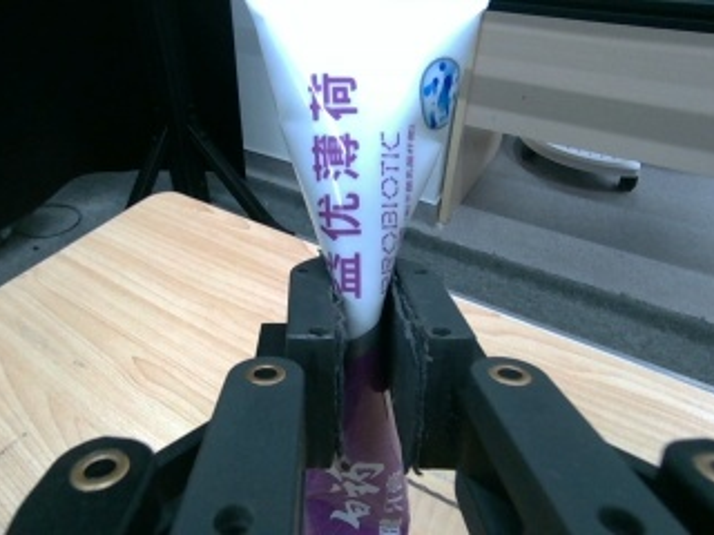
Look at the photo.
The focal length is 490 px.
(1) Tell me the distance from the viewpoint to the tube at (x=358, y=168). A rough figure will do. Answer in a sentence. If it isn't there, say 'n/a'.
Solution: The camera sees the tube at (x=358, y=168) at a depth of 80mm.
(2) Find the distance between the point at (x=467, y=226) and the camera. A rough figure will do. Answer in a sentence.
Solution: The distance from the camera to the point at (x=467, y=226) is 1486mm.
